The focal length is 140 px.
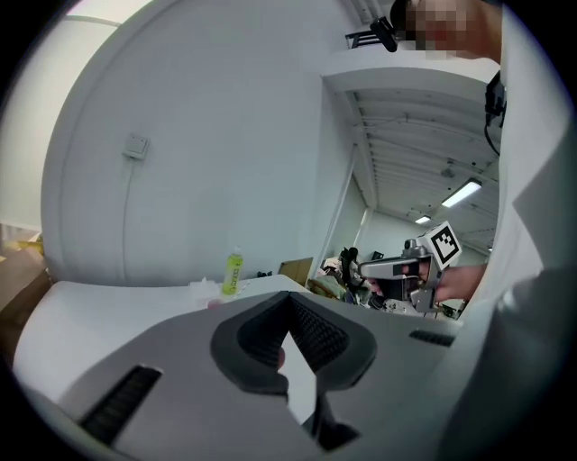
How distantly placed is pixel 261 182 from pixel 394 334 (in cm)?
80.6

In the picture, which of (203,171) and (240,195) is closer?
(203,171)

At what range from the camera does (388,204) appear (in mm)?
4454

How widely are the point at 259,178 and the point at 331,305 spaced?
762 mm

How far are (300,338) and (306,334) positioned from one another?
0.010 m

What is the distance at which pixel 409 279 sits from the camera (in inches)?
7.86

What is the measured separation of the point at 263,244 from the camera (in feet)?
3.058

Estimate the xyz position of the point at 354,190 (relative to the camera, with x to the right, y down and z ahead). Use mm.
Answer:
(1563, -909, 3010)

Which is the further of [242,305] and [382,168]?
[382,168]

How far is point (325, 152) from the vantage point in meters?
1.183

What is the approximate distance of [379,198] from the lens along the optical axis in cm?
426.1

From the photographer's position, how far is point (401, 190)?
2847 mm

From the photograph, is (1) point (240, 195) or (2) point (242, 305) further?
(1) point (240, 195)

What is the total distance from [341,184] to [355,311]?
6.364 ft

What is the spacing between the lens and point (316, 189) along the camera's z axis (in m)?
1.276

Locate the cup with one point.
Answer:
(214, 303)

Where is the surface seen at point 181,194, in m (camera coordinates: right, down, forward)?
(-0.436, -0.136, 0.459)

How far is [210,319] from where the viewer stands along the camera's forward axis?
5.5 cm
